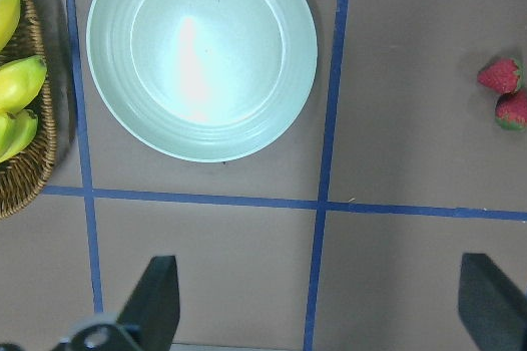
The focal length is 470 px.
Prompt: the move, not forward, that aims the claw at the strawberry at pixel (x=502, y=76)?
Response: 17.0 centimetres to the right and 5.0 centimetres up

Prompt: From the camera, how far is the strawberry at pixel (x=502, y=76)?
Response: 40.2 centimetres

